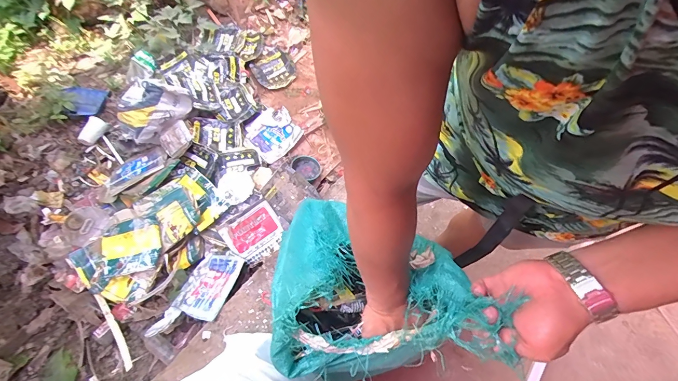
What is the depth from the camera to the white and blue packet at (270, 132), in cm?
166.4
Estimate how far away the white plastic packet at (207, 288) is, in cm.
124.1
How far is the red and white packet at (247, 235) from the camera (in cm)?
133.6
